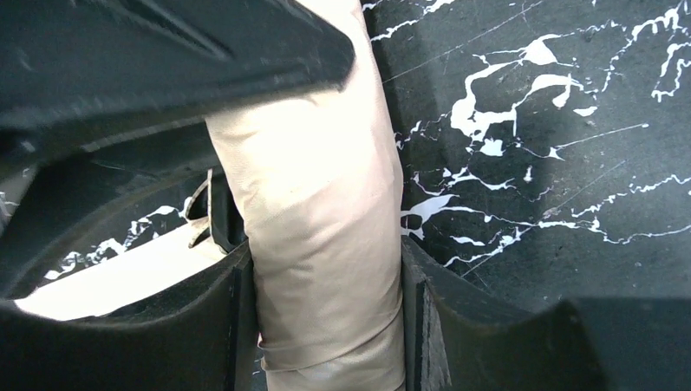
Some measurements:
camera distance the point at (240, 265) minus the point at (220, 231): -4 cm.
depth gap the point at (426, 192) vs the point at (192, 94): 6 cm.
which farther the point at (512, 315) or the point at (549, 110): The point at (549, 110).
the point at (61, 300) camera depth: 23 cm.
